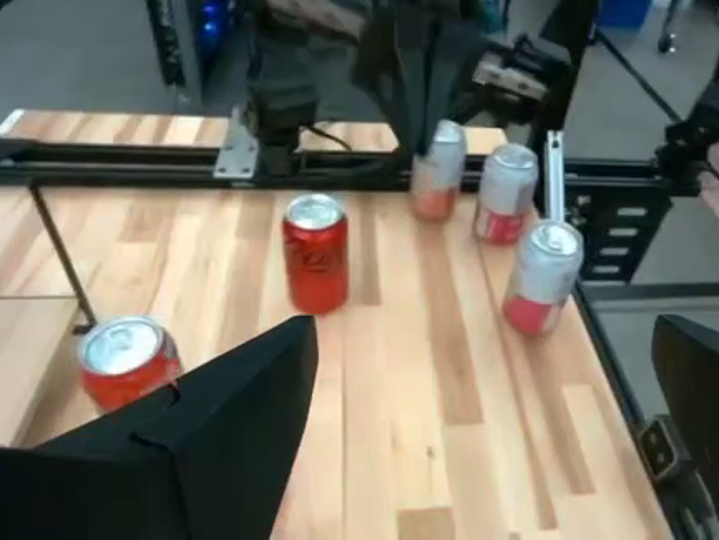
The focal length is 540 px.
If the can near [316, 215] had to go to where the red canned beverage near [510, 166] is, what would the move be in the camera's left/right, up/down and forward/back directions?
A: left by 209 mm, down by 68 mm, forward by 139 mm B: right by 209 mm, down by 68 mm, forward by 139 mm C: left by 209 mm, up by 68 mm, forward by 139 mm D: right by 209 mm, up by 68 mm, forward by 139 mm
Answer:
D
Is the can near [316, 215] too wide for the robot's fingers, which open to 100 mm?
A: Yes B: No
Answer:
B
From this view, does the red canned beverage near [510, 166] appear wider than 140 mm?
A: No B: Yes
Answer:
A
